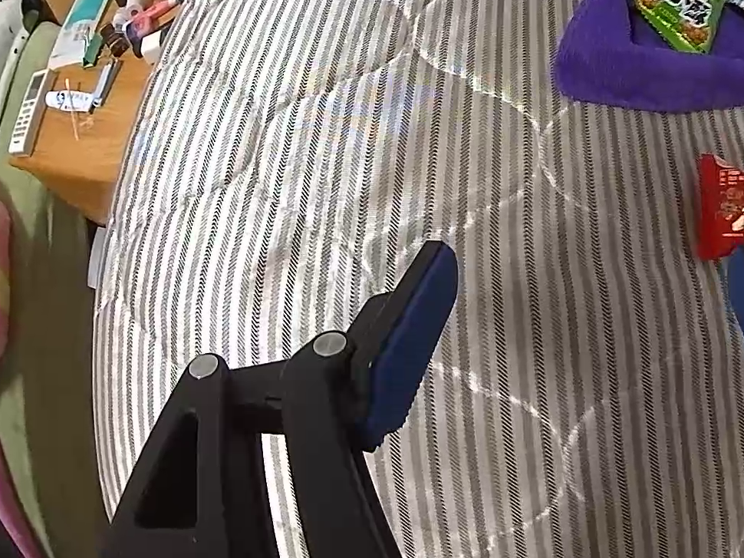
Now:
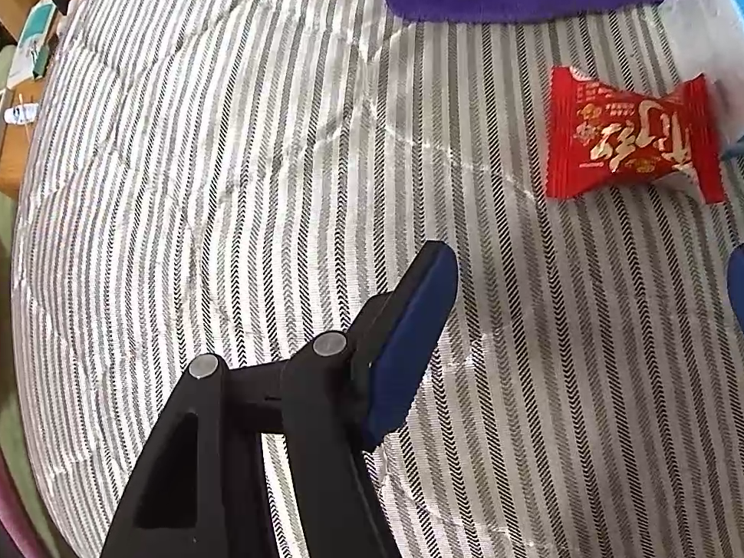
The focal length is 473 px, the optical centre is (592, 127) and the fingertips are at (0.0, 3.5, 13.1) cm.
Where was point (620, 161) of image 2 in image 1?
out of view
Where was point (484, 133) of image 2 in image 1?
[645, 205]
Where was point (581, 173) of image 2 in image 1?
[723, 241]
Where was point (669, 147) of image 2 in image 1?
out of view
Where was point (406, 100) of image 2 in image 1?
[580, 172]
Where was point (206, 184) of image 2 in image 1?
[383, 230]
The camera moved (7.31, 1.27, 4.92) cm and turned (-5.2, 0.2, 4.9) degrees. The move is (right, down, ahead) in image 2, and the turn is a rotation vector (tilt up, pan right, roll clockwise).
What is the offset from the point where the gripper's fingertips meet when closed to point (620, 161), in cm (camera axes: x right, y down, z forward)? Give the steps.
In image 1: out of view, so can't triangulate
Depth ~ 17.7 cm
Right of the camera = (x - centre x) * depth / focal length = (620 - 592) * 17.7 / 473 = 1.0 cm
Down from the camera = (y - centre y) * depth / focal length = (161 - 127) * 17.7 / 473 = 1.3 cm
From the fingertips = (right, down, depth) - fingertips = (1.0, 1.3, 17.7) - (0.0, 3.5, 13.1) = (1.0, -2.2, 4.6) cm
Between the fingers? no
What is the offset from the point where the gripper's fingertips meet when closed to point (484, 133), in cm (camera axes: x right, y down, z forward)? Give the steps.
In image 1: (645, 205)
Lens distortion: small
Corrected for the turn = (645, 205) rotated by (5.2, -0.2, -4.9) degrees = (647, 157)
Shift in x = 647 - 484 = 163 px
Pixels from centre = 647 - 592 = 55 px
Depth = (focal length * move right - pixels from centre * move ahead) / shift = (473 * 7.31 - 55 * 4.92) / 163 = (3457.63 - 270.6) / 163 = 3187.03 / 163 = 19.6 cm
Right of the camera = (x - centre x) * depth / focal length = (484 - 592) * 19.6 / 473 = -4.5 cm
Down from the camera = (y - centre y) * depth / focal length = (133 - 127) * 19.6 / 473 = 0.2 cm
From the fingertips = (right, down, depth) - fingertips = (-4.5, 0.2, 19.6) - (0.0, 3.5, 13.1) = (-4.5, -3.3, 6.5) cm
Between the fingers? no
